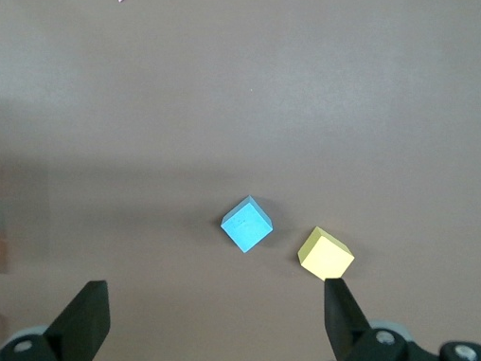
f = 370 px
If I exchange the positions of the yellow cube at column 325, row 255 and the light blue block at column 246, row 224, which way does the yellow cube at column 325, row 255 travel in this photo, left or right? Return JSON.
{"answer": "left"}
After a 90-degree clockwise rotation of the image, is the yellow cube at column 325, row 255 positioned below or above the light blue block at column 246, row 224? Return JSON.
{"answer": "below"}
